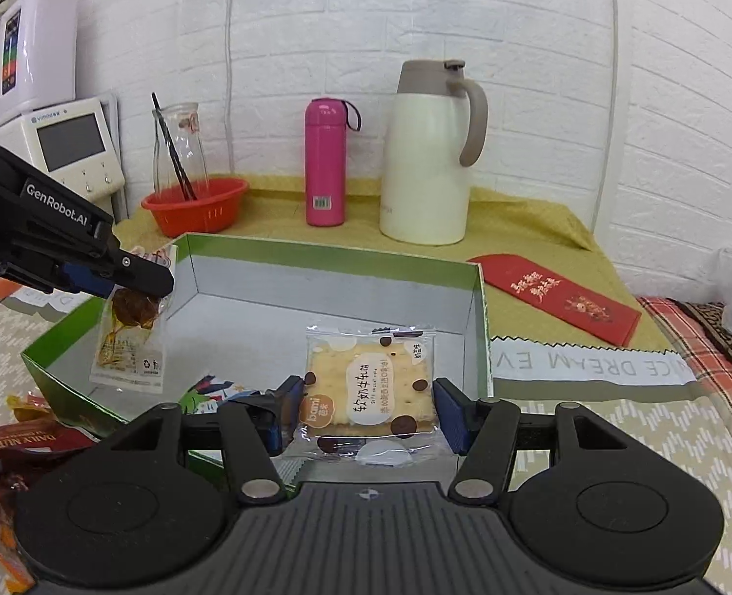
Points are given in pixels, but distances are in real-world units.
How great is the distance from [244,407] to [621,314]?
405 millimetres

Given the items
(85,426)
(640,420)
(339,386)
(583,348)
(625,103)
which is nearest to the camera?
(339,386)

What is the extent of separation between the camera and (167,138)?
0.468 meters

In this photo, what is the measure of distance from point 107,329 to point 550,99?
25.34 inches

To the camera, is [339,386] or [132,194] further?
[132,194]

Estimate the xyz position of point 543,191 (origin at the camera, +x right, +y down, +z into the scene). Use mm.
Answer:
(302, -181, 551)

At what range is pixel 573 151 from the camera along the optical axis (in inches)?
19.90

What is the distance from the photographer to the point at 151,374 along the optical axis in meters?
0.198

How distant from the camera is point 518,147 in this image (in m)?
0.524

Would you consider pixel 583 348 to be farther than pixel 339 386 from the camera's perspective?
Yes

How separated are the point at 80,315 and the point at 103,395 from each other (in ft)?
0.203

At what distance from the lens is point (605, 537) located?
37 millimetres

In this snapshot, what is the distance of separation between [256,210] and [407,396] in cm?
55.9

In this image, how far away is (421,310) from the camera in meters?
0.304

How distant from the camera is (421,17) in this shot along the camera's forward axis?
445 millimetres

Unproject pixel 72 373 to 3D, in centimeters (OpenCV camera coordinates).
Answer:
(-22.0, 5.7, 20.2)

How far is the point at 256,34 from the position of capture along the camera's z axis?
0.489 meters
